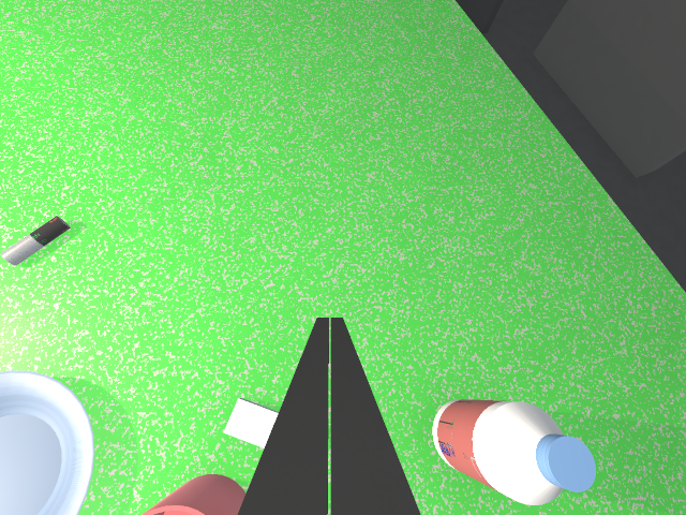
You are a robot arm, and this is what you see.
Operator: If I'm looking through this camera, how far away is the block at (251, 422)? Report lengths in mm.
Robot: ~330 millimeters
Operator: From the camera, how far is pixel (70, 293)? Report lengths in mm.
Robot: ~377 millimeters
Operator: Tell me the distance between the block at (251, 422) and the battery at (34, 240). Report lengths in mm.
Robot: ~310 millimeters
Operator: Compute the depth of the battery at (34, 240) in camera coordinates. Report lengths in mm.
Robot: ~378 millimeters
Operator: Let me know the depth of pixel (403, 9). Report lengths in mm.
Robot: ~600 millimeters
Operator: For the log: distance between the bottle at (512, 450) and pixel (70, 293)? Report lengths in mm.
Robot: ~449 millimeters
